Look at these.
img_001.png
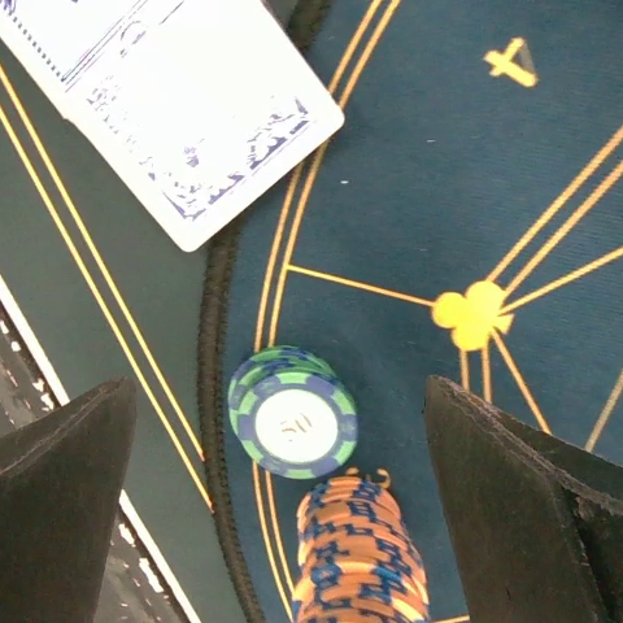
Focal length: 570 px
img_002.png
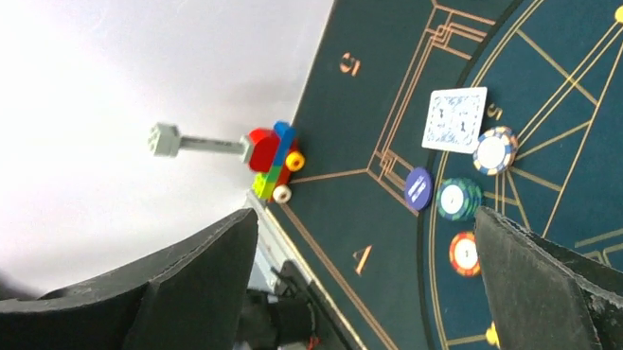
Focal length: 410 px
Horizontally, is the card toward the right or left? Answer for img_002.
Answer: Right
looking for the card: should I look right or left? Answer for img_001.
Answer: Left
